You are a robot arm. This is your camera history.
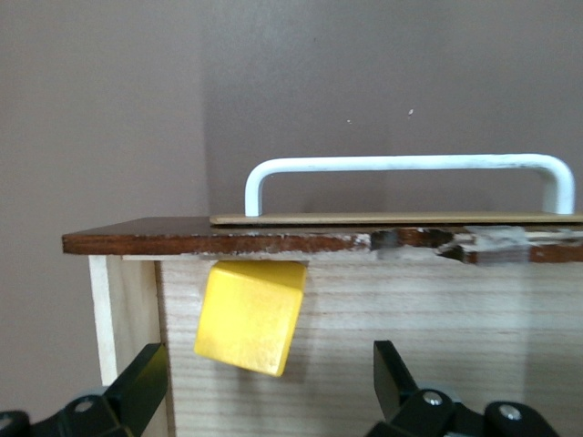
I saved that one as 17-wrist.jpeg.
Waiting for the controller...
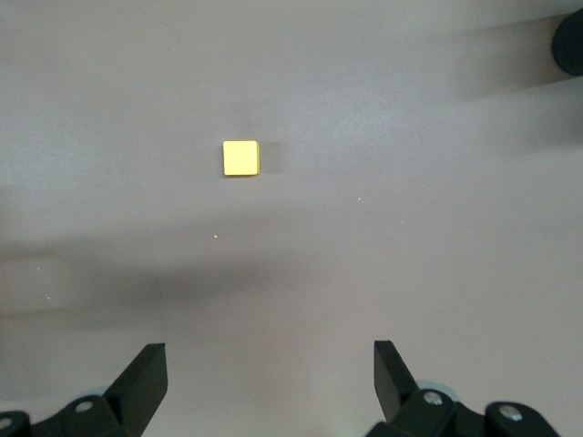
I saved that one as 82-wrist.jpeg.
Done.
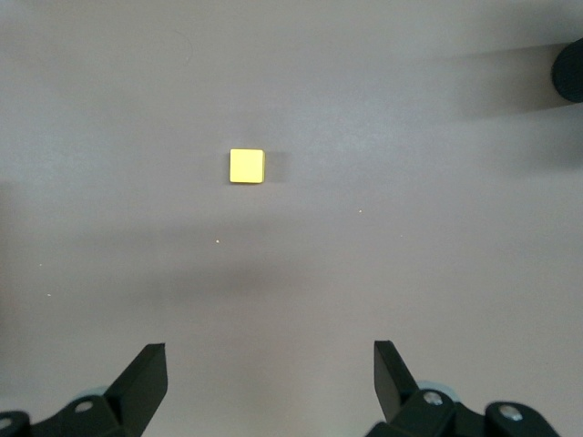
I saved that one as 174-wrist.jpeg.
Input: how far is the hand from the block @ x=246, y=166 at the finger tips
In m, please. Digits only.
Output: 0.411
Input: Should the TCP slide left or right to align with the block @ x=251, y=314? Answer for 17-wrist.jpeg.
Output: left
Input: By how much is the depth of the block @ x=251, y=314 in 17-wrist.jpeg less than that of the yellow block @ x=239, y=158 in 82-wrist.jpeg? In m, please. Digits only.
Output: 0.354
